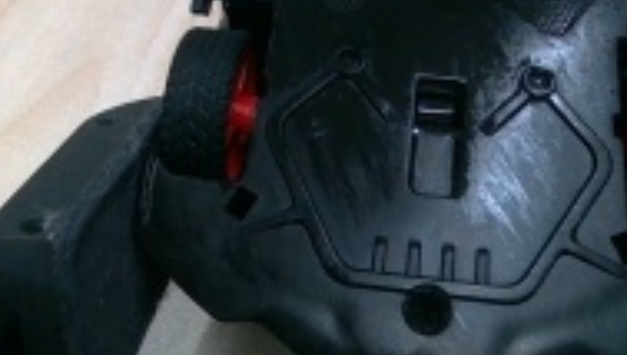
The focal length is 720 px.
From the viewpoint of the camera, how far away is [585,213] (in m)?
0.07

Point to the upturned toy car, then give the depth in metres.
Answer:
(442, 111), 0.079 metres

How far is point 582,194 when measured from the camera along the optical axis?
7.4 centimetres

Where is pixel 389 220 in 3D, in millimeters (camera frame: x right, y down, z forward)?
(8, 4, 74)

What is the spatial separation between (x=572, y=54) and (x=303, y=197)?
3.4 centimetres

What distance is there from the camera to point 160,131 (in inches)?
3.16

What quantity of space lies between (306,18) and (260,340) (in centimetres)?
5.2

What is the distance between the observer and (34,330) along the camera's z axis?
66 mm

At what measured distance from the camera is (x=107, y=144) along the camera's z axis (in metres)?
0.08

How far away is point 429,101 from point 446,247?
0.055 feet

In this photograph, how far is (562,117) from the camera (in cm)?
7.7

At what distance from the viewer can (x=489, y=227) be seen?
0.07 metres

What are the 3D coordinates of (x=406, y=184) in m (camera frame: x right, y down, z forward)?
(0.010, 0.001, 0.075)

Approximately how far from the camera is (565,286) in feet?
0.23

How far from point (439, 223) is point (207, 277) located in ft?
0.08
